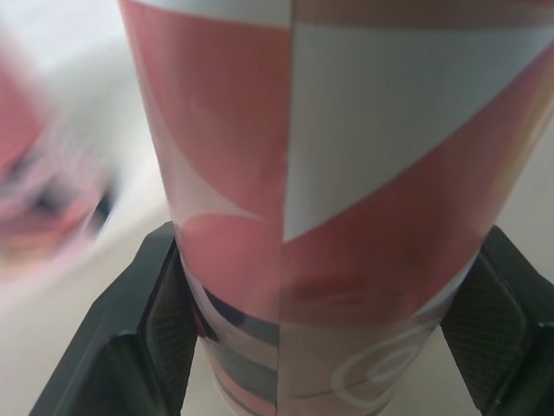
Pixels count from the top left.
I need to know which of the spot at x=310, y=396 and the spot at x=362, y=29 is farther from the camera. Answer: spot at x=310, y=396
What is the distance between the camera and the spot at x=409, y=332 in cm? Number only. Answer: 6.3
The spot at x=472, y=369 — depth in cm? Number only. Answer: 6.7
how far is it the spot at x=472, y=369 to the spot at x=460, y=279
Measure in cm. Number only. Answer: 1.8
